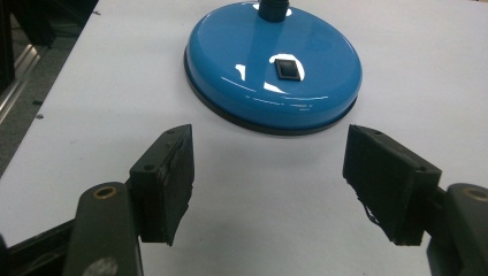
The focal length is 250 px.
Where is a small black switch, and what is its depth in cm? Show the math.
Location: (287, 68)
Endpoints: (277, 68), (299, 70)
Size in pixels = sqrt((299 - 277)**2 + (70 - 68)**2) = 22 px
True size ~ 1.6 cm
Depth = focal length * true size / size in pixels = 250 * 1.6 / 22 = 18.2 cm
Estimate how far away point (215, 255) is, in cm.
11.8
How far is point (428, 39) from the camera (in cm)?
28.5
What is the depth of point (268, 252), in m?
0.12
